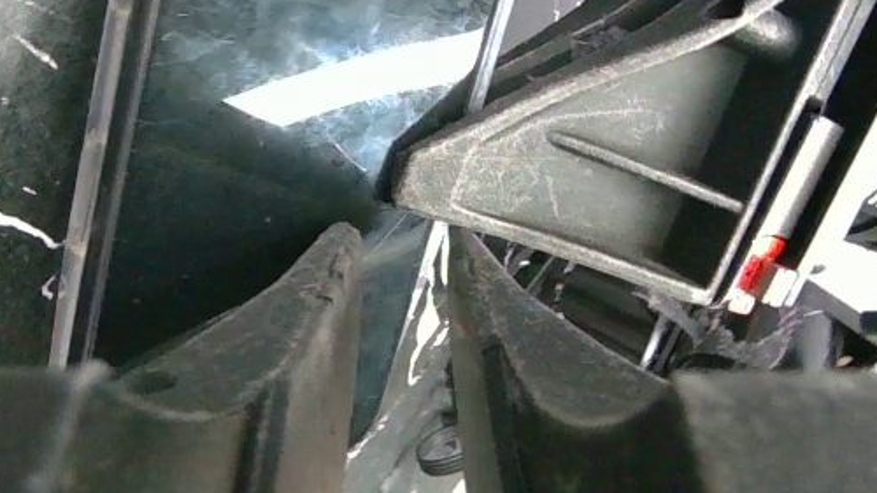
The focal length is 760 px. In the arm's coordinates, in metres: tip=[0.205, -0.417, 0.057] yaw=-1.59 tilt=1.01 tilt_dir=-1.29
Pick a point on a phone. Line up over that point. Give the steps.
Phone: at (295, 2)
Spot straight below the gripper: (241, 167)
Error right in the picture ≈ 0.000 m
Error up in the picture ≈ 0.045 m
Picture right, in the arm's axes = (cos(yaw), sin(yaw)) = (cos(-1.59), sin(-1.59)) = (-0.019, -1.000)
Picture up, in the arm's axes = (-sin(yaw), cos(yaw)) = (1.000, -0.019)
Move = error right × picture right + error up × picture up = 0.000 × (-0.019, -1.000) + 0.045 × (1.000, -0.019) = (0.045, -0.001) m
Target = tip + move = (0.205, -0.417) + (0.045, -0.001) = (0.250, -0.418) m
Distance to move = √(0.045² + (-0.001)²) = 0.045 m
Already lined up (within 0.02 m)? 0.045 ≥ 0.02, so no
